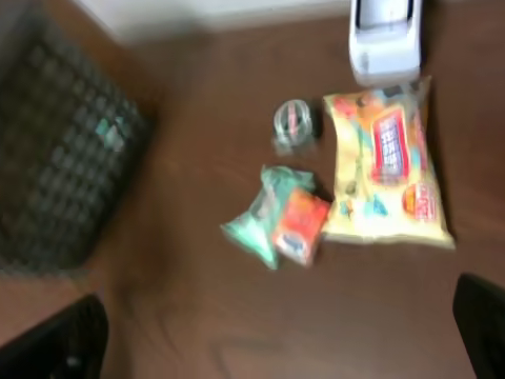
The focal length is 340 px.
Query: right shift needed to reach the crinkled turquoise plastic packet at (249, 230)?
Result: no
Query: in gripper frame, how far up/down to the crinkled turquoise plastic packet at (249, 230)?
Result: down 160mm
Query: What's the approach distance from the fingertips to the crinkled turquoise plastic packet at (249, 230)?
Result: about 305mm
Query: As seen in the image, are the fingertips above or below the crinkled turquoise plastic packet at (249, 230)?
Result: below
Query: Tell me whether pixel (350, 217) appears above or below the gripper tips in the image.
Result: above
